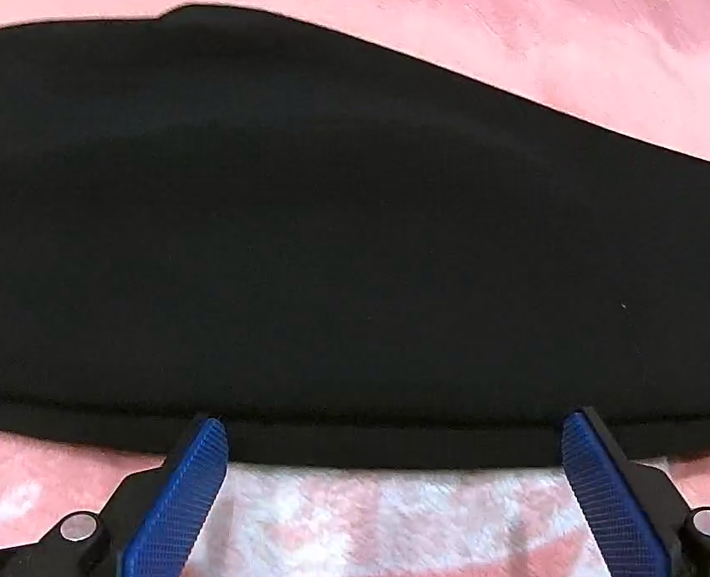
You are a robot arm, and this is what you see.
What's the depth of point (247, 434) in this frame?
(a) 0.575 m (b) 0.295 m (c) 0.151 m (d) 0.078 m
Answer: (c)
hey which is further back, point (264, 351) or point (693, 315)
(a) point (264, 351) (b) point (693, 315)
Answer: (b)
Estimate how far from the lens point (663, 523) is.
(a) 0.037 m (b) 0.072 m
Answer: (b)
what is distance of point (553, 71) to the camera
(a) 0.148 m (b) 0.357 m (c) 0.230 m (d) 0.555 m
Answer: (b)
